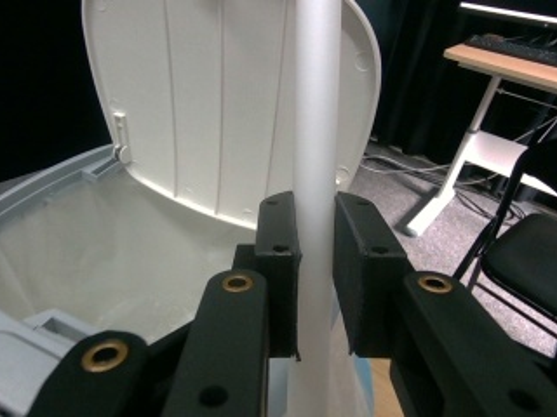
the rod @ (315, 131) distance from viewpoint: 10.1 centimetres
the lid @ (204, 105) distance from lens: 21.5 centimetres
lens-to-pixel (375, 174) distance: 202.8 centimetres
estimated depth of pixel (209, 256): 32.1 centimetres
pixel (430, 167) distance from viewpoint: 210.5 centimetres
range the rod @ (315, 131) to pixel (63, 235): 21.3 centimetres
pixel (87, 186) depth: 24.8 centimetres
